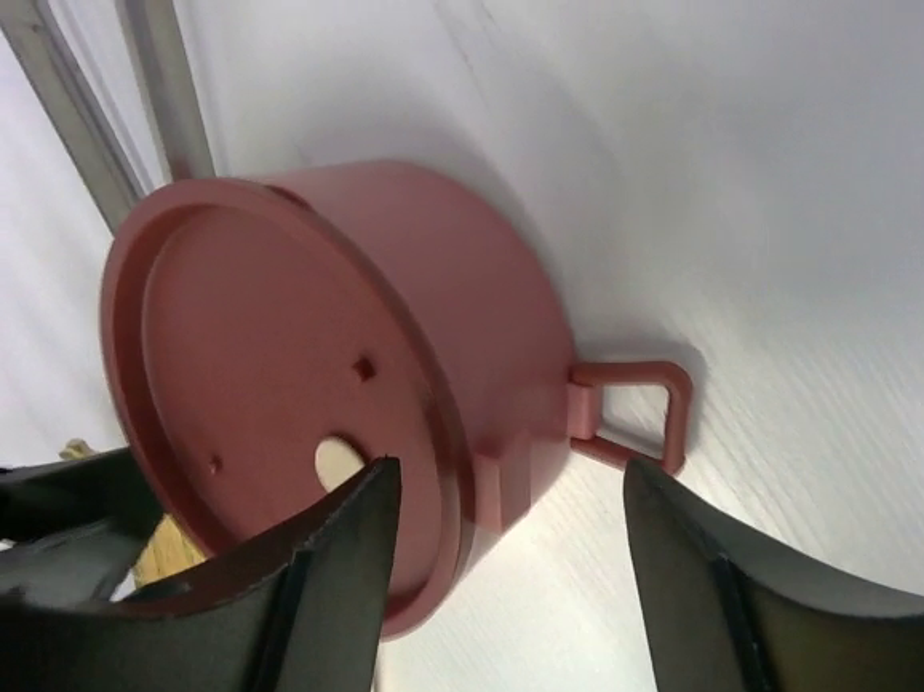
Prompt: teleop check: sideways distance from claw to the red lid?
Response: 0.072 m to the left

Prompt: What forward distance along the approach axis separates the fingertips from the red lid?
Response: 0.046 m

